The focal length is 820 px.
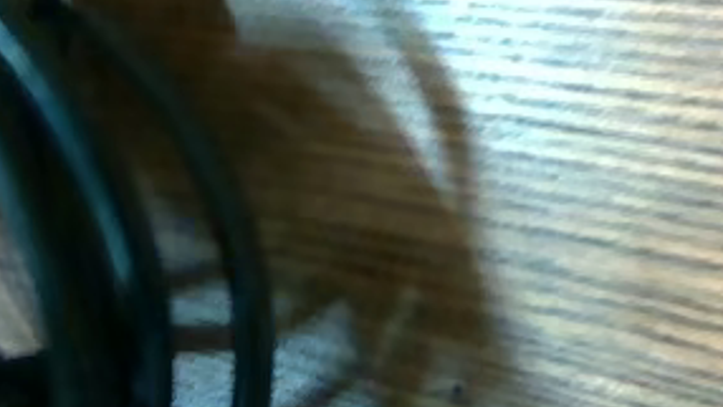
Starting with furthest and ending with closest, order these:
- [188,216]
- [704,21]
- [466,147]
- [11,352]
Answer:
[11,352] → [188,216] → [466,147] → [704,21]

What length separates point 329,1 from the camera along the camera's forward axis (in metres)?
0.134

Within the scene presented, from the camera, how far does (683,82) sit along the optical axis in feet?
0.347

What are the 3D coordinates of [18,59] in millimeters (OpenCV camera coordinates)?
(-41, -18, 106)

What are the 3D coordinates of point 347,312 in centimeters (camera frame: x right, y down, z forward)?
(-0.2, 1.8, 14.0)

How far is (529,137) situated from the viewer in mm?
119

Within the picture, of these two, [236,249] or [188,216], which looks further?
[188,216]

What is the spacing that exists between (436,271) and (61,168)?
5.6 cm

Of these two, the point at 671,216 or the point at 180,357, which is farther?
the point at 180,357

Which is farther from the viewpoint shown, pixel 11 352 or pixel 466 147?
pixel 11 352

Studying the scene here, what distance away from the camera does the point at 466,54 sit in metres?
0.123

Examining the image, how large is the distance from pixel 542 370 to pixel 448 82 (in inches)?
1.81

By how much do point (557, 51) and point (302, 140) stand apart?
0.154ft

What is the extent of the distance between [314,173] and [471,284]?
0.108 ft

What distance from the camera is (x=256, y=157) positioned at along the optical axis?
0.479 feet

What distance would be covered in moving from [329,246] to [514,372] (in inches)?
1.47

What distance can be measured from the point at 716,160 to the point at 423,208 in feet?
0.149

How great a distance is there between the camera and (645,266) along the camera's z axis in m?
0.112

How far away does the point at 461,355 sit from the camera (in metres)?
0.129

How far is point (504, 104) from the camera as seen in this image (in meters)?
0.120

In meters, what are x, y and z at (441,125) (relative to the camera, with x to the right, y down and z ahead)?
(0.013, -0.012, 0.126)

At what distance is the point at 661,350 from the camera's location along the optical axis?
0.367 feet

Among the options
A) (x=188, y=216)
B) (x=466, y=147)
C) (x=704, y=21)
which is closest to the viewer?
(x=704, y=21)
